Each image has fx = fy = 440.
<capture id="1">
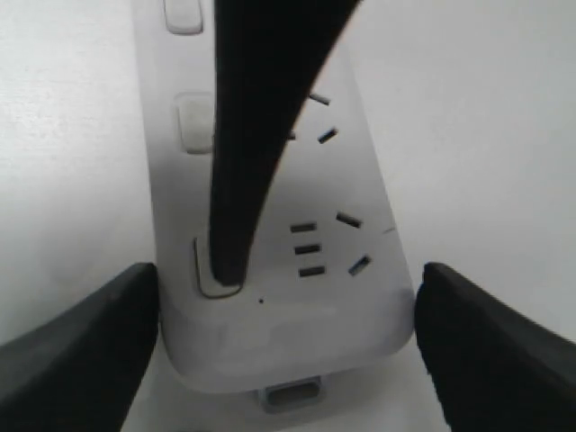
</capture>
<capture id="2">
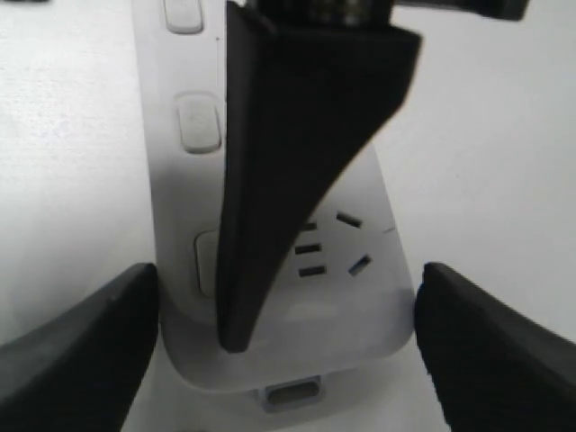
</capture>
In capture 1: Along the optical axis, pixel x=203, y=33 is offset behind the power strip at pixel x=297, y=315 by 3 cm.
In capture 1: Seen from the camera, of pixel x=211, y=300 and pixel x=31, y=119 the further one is pixel x=31, y=119.
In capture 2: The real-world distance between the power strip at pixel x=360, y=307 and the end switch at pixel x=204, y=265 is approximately 4 cm.
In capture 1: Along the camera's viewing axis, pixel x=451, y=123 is 19 cm out.
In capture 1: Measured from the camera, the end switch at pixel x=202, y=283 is 11 cm away.
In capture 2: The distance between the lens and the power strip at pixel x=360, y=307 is 12 cm.
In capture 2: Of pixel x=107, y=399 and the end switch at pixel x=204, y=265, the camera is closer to pixel x=107, y=399.
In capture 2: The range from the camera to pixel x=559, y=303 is 17 cm.
